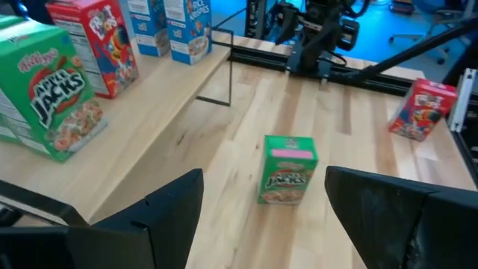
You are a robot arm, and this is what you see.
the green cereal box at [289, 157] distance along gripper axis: 19.7 cm
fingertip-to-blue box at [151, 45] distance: 40.1 cm
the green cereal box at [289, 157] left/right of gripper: Right
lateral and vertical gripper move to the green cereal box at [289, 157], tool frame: Right by 5.3 cm, down by 8.0 cm
